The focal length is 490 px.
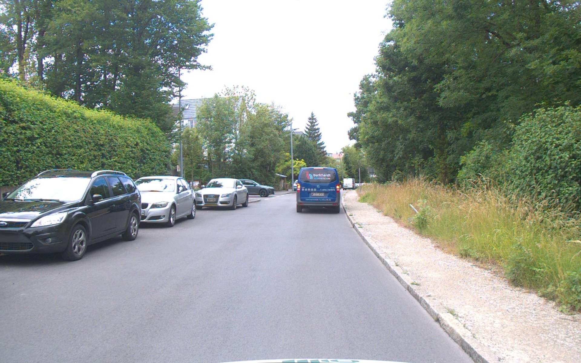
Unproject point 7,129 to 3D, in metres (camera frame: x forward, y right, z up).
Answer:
(12.05, -7.10, 1.16)

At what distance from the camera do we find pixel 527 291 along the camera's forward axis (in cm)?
623

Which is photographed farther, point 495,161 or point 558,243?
point 495,161

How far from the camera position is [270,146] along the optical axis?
2118 inches

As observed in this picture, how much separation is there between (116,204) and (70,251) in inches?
73.5

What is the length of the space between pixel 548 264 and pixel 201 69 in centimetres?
2373

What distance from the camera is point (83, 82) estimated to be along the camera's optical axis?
2626cm

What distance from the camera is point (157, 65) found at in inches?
954

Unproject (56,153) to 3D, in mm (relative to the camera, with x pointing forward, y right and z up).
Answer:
(14281, -6987, 690)

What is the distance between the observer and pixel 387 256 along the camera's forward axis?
358 inches

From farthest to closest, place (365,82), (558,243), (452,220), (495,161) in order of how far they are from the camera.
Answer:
1. (365,82)
2. (495,161)
3. (452,220)
4. (558,243)

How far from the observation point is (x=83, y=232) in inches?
344

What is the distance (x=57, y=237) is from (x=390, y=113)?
28.6 meters

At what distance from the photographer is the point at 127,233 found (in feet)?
36.3

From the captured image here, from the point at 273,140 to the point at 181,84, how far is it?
2793 cm

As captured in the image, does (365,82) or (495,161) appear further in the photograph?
(365,82)

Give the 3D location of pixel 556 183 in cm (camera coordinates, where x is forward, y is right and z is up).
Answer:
(884, 473, -8)

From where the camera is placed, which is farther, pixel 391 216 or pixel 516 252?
pixel 391 216

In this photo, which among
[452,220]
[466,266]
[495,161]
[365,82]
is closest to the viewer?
[466,266]

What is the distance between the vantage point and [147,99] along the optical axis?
24047 mm

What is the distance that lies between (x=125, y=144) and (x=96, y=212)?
10.4m

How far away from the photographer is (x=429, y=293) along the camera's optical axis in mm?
6105

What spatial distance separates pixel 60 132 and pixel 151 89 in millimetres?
10132
